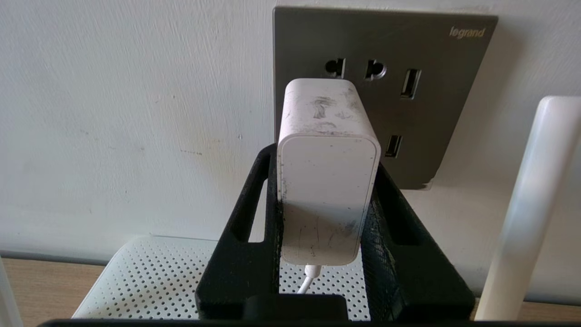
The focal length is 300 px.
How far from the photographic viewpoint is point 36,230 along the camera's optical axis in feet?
0.78

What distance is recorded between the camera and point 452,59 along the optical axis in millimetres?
128

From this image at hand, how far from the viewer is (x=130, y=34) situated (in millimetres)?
145

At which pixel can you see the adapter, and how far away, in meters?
(327, 181), 0.093 meters

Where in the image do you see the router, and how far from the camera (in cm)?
(149, 276), 20.2 cm

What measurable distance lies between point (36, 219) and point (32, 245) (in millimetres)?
37

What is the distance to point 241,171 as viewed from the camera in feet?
0.62

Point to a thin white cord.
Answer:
(308, 279)

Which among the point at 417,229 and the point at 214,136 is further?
the point at 214,136

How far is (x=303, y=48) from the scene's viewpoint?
0.13 metres

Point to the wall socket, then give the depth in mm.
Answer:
(435,108), 142 mm

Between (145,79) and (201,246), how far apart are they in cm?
12.6

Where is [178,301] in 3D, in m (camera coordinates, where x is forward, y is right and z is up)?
(0.188, -0.072, -0.085)

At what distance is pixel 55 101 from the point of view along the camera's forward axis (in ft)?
0.56

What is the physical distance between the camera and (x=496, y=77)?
0.14 meters

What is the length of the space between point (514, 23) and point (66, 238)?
12.86 inches

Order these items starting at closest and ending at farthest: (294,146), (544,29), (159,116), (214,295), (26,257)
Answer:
(214,295) → (294,146) → (544,29) → (159,116) → (26,257)

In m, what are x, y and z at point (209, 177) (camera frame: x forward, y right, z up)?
(0.194, -0.053, -0.006)

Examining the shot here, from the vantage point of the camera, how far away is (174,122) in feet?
0.56

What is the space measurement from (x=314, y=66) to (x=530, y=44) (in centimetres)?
10.0

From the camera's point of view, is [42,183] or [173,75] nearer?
[173,75]
